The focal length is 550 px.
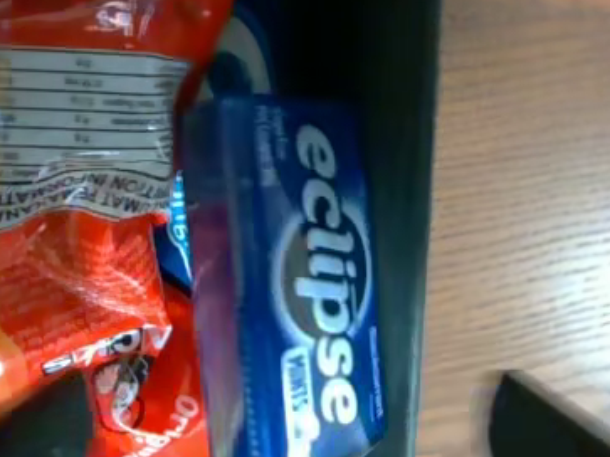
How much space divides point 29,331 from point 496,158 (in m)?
0.17

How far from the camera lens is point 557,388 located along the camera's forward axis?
0.26 m

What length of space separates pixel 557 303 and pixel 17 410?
21.9 cm

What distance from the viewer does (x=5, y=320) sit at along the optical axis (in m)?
0.10

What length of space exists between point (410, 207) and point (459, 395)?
156 millimetres

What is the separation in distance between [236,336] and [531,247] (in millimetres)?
161

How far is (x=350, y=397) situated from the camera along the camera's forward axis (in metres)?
0.12

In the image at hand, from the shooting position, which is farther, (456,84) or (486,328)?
(486,328)

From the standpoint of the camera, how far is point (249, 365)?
100mm

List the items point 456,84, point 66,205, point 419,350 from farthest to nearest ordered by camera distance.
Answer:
point 456,84, point 419,350, point 66,205

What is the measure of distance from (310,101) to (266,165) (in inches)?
0.68

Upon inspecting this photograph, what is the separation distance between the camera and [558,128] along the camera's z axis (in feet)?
0.68

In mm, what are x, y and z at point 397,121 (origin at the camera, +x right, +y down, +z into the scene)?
(18, -21, 106)

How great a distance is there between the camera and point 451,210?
0.20 meters

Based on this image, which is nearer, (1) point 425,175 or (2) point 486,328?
(1) point 425,175

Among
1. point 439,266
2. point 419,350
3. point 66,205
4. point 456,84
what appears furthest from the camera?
point 439,266

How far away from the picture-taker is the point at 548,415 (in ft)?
0.26

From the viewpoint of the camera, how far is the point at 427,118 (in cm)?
9.9

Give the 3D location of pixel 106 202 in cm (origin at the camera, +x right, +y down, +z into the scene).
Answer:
(-3.5, -0.5, 9.5)

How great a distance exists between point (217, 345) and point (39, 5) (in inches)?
2.64

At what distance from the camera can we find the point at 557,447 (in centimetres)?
7.5

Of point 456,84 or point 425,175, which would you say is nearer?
point 425,175

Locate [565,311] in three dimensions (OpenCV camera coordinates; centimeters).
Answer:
(11.2, 3.6, 24.1)
